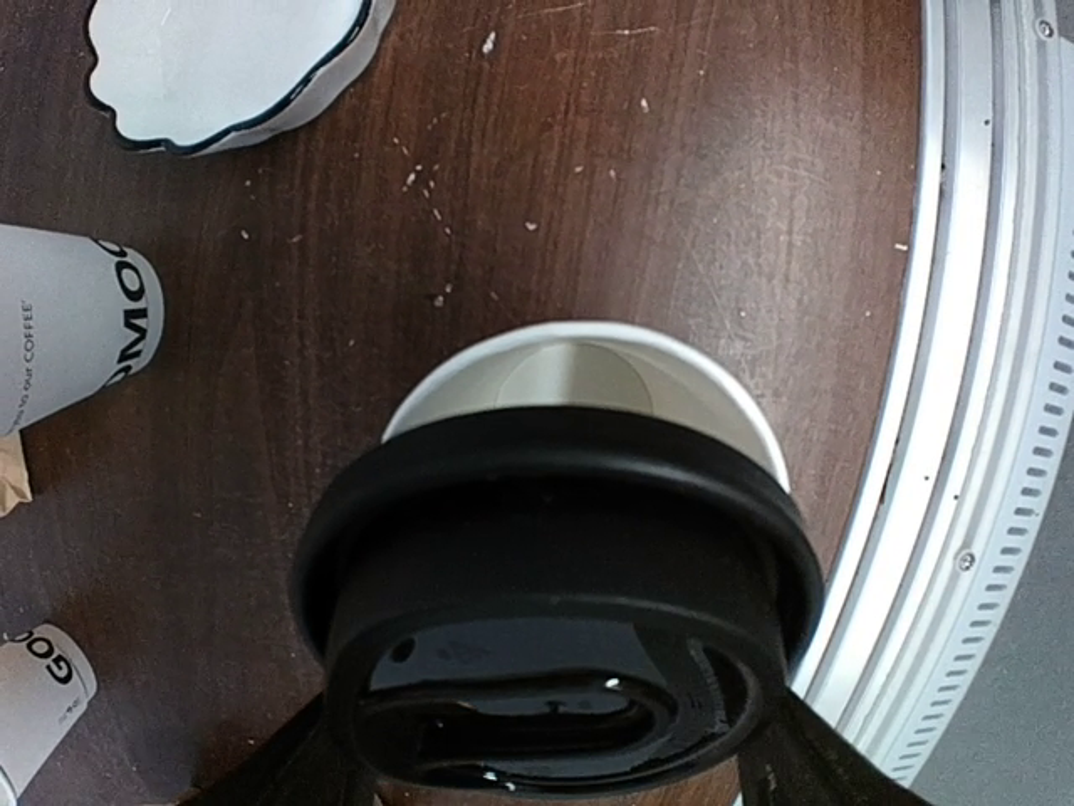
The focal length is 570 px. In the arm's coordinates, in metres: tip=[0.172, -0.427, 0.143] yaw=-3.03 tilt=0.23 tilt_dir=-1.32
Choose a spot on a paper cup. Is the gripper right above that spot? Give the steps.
Paper cup: at (79, 301)
Where the gripper would land: (558, 712)
Offset right in the picture ~ -0.174 m
Offset up in the picture ~ 0.082 m
Picture right, in the arm's axes = (cos(yaw), sin(yaw)) = (cos(-3.03), sin(-3.03)) = (-0.994, -0.111)
Picture up, in the arm's axes = (-sin(yaw), cos(yaw)) = (0.111, -0.994)
Move = offset right * picture right + offset up * picture up = -0.174 * (-0.994, -0.111) + 0.082 * (0.111, -0.994) = (0.182, -0.062) m
Target = tip + move = (0.172, -0.427) + (0.182, -0.062) = (0.354, -0.489) m
Distance to move = sqrt(0.182**2 + (-0.062)**2) = 0.192 m
Lined up (within 0.02 m)? 0.192 >= 0.02, so no
